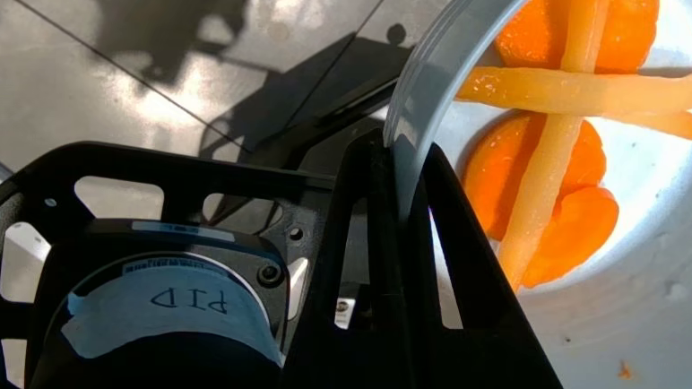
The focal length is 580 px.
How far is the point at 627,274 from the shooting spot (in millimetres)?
203

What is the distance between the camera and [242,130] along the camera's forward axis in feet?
2.421

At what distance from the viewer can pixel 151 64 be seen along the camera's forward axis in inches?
26.75

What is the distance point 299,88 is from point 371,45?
10.7 centimetres

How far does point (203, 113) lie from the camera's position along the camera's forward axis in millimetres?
716

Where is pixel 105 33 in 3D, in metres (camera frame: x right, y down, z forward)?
(-0.274, -0.183, 0.653)

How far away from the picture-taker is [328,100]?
0.763m

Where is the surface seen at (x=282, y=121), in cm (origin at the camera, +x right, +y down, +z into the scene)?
(-8.2, -9.4, 74.7)

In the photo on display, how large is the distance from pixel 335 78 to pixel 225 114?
0.146 m

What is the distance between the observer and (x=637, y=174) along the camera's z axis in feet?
0.645

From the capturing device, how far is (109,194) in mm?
717

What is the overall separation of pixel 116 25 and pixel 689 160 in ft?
2.038

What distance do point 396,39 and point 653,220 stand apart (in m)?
0.582

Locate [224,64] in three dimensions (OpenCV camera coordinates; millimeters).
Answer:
(-147, -157, 699)

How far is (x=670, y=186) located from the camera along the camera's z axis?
19.8 cm

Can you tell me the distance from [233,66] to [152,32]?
9.9 cm

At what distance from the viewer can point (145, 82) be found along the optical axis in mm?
686
